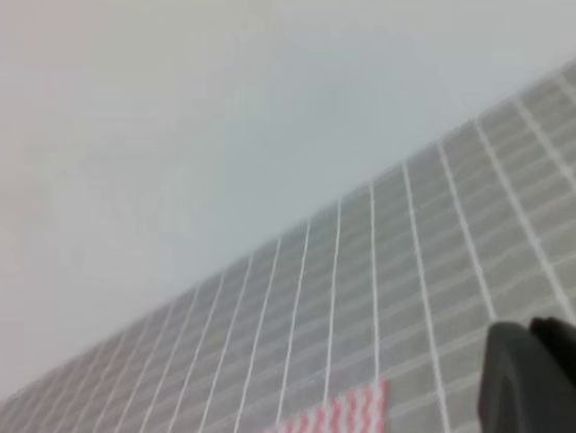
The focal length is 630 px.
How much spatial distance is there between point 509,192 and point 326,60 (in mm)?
239

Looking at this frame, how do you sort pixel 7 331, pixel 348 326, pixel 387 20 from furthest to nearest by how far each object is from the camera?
pixel 7 331 > pixel 387 20 > pixel 348 326

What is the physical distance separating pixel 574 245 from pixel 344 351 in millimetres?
193

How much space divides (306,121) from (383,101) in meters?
0.086

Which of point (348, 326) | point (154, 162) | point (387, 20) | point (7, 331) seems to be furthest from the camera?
point (7, 331)

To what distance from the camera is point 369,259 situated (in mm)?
621

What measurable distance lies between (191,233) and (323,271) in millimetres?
211

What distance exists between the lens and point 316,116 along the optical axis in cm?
70.7

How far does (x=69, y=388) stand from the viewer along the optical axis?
2.870 feet

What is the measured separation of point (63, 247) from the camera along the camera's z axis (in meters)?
0.817

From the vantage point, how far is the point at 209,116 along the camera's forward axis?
71.0 cm

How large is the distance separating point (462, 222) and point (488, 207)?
0.025 m

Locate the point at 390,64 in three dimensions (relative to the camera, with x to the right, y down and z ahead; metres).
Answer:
(0.107, -0.159, 0.672)

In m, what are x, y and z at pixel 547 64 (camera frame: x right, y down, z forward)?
(0.266, -0.156, 0.667)

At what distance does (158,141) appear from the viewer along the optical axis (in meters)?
0.730

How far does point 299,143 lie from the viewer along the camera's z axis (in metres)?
0.726

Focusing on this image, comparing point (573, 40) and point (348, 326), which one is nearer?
point (348, 326)

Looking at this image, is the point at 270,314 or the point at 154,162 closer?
the point at 270,314

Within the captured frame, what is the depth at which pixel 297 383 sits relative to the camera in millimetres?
531

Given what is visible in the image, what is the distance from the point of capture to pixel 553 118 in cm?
60.3

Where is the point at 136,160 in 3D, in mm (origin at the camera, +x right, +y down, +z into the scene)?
(-177, -65, 744)

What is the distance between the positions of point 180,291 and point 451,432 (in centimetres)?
53.6
